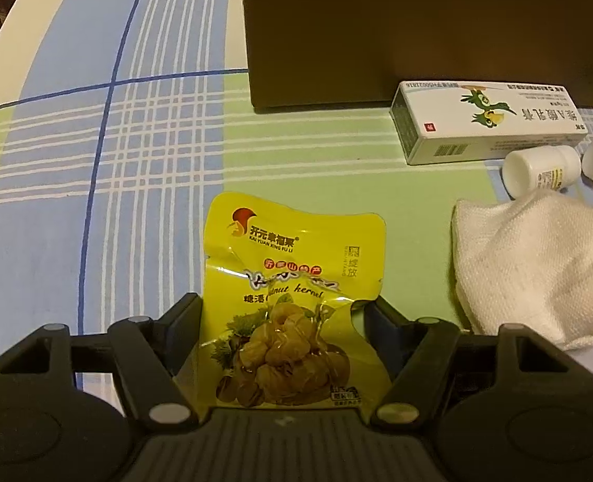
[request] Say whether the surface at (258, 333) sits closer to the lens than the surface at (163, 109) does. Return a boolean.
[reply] True
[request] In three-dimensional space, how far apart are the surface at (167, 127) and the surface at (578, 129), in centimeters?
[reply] ~25 centimetres
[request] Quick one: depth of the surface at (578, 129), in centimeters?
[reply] ~19 centimetres
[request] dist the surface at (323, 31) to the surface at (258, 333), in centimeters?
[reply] ~13 centimetres
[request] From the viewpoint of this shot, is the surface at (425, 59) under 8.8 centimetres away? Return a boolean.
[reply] False
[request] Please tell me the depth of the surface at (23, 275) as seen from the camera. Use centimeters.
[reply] ~17 centimetres
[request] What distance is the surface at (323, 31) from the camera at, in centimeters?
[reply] ~15 centimetres
